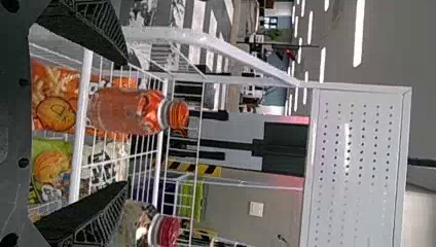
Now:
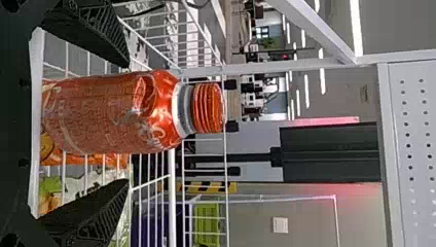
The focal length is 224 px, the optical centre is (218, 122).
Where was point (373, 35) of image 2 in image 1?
[373, 42]
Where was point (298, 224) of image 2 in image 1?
[273, 210]
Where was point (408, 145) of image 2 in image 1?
[324, 148]
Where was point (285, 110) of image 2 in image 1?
[283, 104]
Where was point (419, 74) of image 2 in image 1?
[339, 100]
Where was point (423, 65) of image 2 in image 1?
[342, 94]
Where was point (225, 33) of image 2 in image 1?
[232, 20]
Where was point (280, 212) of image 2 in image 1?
[257, 197]
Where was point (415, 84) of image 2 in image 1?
[335, 107]
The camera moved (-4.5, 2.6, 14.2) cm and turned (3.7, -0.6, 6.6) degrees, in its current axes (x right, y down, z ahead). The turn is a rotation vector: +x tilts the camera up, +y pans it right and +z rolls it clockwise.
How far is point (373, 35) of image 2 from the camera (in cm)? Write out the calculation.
Same point in image 1: (373, 42)
Lens distortion: small
Without the rotation = (373, 42) rotated by (-3.7, 0.6, -6.6) degrees = (364, 40)
Disparity in x = 364 − 373 = -9 px, too small to triangulate
Depth by eye ≈ 326.7 cm
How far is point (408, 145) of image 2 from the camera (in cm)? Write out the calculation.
Same point in image 1: (324, 148)
Lens distortion: small
Without the rotation = (324, 148) rotated by (-3.7, 0.6, -6.6) degrees = (331, 150)
Disparity in x = 331 − 408 = -77 px
Pixels from centre = 331 − 218 = 113 px
Depth = (focal length × move right − pixels from centre × move ahead) / disparity = (224 × (-4.5) − 113 × 14.2) / (-77) = (-1008 − 1604.6) / (-77) = -2612.6 / (-77) = 33.9 cm
